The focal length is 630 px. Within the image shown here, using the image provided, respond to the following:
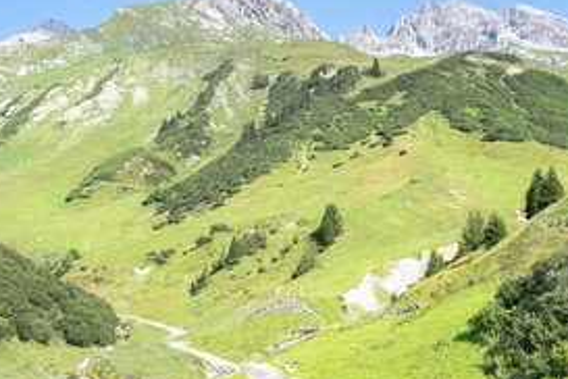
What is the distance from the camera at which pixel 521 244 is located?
57.3 m

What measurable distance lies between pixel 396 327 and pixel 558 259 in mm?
16246

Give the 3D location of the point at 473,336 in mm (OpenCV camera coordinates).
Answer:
(11905, 9240, 38231)

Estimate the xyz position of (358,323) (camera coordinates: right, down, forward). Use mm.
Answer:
(7500, 13424, 61342)

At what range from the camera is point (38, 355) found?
165ft

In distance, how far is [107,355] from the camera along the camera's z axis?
55.7 metres

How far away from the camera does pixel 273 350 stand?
65.3 meters

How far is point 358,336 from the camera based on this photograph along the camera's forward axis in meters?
53.0

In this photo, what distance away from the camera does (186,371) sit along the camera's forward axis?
183 ft

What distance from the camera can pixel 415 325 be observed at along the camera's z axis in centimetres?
4673

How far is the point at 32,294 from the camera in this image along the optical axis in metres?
62.5

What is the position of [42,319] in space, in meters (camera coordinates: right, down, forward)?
(-21.51, 11.86, 57.32)
